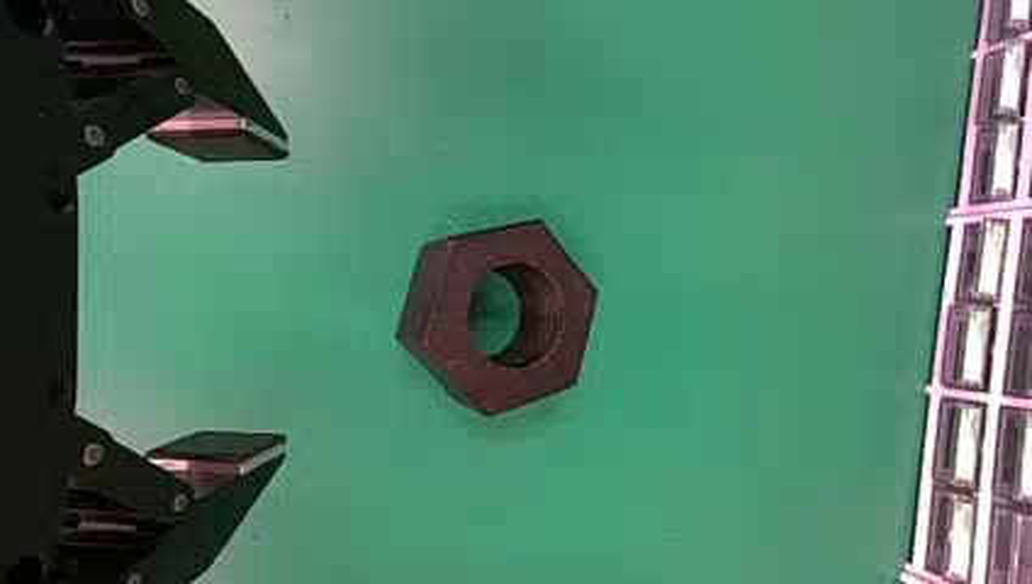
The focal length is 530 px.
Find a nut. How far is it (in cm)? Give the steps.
Location: (548, 244)
Edges: (470, 234), (526, 402)
Size in the image = √((526 - 470)² + (402 - 234)²) = 177 px
True size ≈ 8.5 cm
Depth = focal length × true size / size in the image = 530 × 8.5 / 177 = 25.5 cm
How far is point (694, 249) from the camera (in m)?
0.364
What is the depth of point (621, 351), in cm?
33.9
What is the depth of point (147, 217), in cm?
23.8
